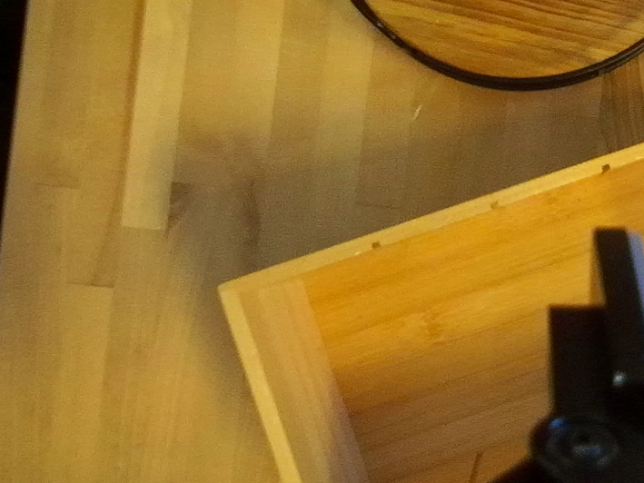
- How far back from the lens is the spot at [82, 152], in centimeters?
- 62.1 cm
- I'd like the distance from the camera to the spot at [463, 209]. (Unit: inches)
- 18.3 in
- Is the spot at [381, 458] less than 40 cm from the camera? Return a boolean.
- false
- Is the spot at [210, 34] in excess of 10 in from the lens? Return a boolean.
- true
